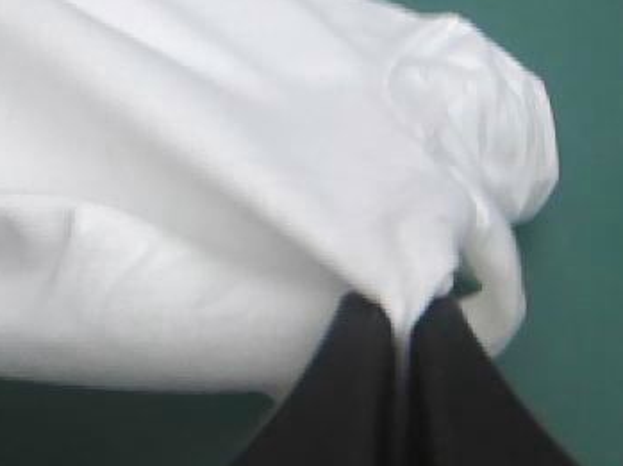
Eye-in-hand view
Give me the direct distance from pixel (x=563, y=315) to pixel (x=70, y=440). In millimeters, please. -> 206
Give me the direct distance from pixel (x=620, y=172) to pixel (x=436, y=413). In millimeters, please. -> 327
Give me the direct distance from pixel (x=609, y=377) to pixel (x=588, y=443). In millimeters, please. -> 27
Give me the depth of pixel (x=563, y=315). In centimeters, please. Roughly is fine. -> 37
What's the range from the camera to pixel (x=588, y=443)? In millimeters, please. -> 353
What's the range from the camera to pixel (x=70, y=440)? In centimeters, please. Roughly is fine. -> 38
